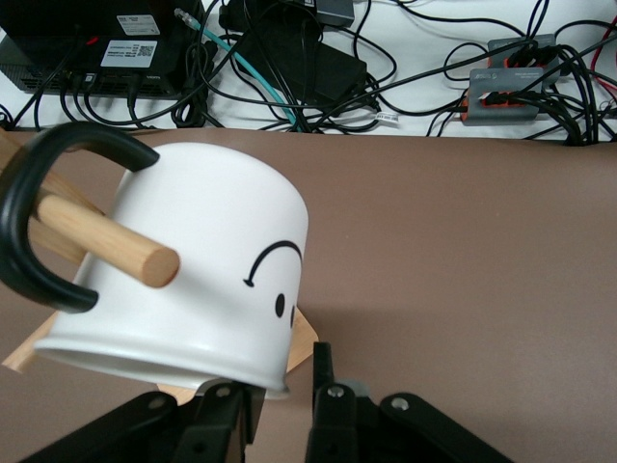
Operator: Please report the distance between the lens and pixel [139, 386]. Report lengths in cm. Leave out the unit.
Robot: 38.6
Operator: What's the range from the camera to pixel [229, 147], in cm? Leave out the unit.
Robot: 49.3
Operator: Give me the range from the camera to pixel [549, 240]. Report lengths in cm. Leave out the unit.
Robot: 43.1
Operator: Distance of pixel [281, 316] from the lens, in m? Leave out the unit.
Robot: 0.132
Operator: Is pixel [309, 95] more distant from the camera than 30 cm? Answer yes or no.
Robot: Yes.
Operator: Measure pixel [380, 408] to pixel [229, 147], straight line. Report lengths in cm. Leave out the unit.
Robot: 43.4
